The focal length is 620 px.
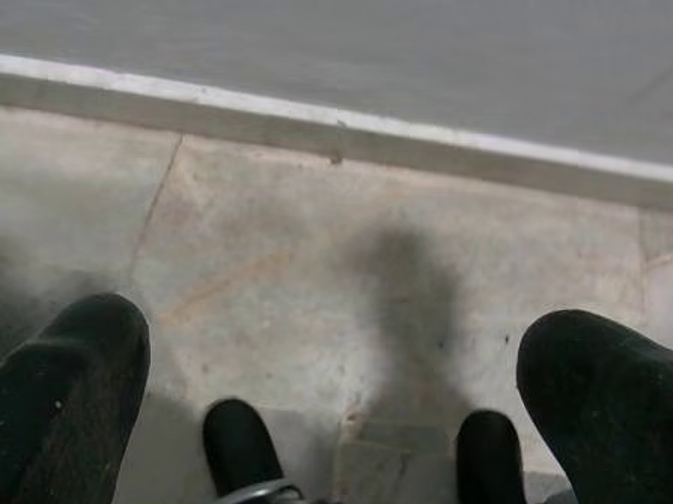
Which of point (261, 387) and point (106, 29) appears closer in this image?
point (106, 29)

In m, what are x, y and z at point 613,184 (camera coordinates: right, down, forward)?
(0.299, -0.073, 0.683)

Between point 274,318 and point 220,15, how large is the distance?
1.041 feet

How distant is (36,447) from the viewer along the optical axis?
59 millimetres

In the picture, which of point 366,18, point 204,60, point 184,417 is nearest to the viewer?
point 366,18

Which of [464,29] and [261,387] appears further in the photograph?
[261,387]

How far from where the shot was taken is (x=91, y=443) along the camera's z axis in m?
0.073

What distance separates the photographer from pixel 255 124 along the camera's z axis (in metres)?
0.626

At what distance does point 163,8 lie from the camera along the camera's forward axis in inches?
18.30

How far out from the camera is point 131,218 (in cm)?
64.7

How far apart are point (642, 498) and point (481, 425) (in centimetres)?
63.6

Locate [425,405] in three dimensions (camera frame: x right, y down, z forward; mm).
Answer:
(95, 167, 662)

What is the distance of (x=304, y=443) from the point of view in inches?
25.28

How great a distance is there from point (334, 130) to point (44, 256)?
0.333 metres

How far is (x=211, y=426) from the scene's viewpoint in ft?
2.032

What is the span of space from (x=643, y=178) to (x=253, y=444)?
494 millimetres

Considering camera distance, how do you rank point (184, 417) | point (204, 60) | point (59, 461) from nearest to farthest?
point (59, 461), point (204, 60), point (184, 417)

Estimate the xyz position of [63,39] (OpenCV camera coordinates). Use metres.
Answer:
(-0.236, -0.184, 0.517)

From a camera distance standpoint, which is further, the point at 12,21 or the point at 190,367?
the point at 190,367

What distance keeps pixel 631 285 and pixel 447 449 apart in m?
0.296

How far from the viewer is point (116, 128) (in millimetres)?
659

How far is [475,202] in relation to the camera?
71.9 cm

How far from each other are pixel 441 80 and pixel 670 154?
0.261 meters
